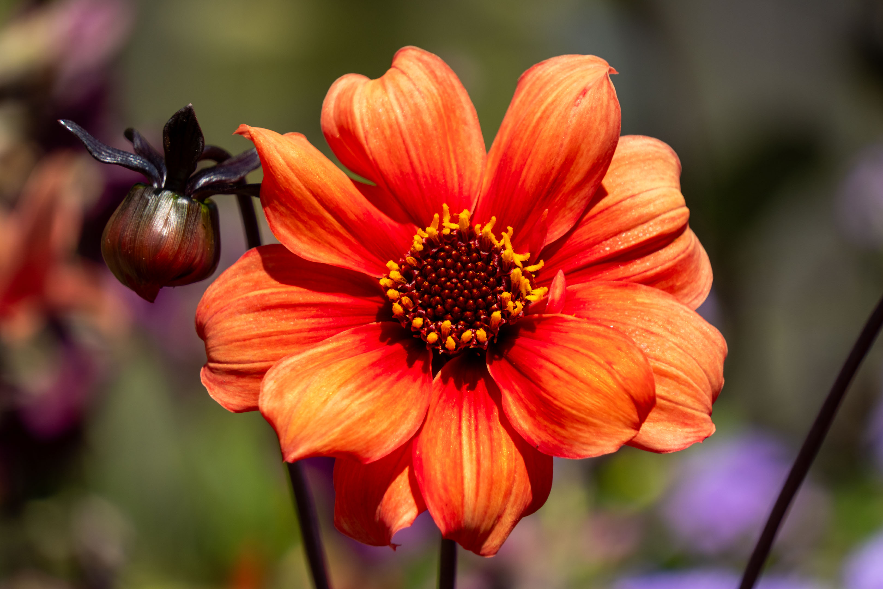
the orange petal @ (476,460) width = 2 cm.
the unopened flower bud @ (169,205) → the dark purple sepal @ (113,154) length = 1 cm.
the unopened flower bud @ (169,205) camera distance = 15 cm.
